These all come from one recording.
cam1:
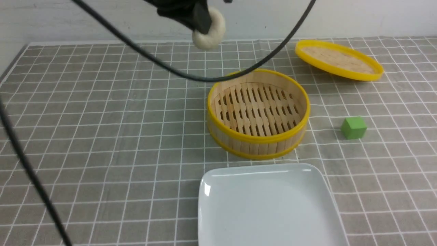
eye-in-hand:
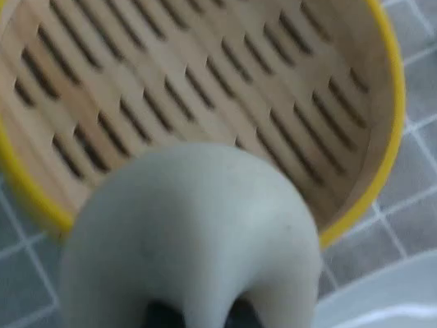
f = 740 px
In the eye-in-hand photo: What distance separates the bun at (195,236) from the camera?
0.102 m

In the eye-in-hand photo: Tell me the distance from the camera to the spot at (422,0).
0.472 m

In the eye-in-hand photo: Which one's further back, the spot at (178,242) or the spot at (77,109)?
The spot at (77,109)

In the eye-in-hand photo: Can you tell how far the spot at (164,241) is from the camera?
0.105 m

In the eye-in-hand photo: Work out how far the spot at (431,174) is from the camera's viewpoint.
0.440 m

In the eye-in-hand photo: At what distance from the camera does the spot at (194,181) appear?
0.107 m

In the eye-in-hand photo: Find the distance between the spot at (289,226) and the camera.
0.116 m

